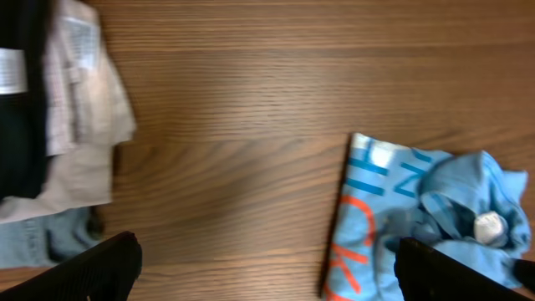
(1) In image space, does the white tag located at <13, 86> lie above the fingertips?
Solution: yes
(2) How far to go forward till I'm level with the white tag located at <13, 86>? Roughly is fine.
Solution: about 0.09 metres
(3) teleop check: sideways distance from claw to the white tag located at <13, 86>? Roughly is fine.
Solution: left by 0.15 metres
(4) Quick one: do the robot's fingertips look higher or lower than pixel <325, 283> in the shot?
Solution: higher
